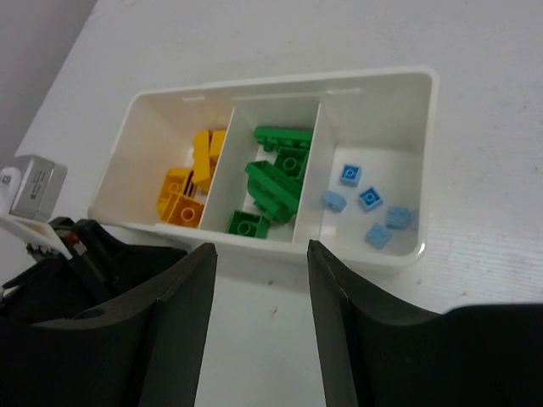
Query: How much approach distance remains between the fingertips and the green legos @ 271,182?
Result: 11.9 cm
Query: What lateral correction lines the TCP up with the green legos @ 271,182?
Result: Right 0.5 cm
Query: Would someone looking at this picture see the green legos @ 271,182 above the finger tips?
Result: Yes
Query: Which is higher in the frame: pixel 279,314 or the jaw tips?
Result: The jaw tips
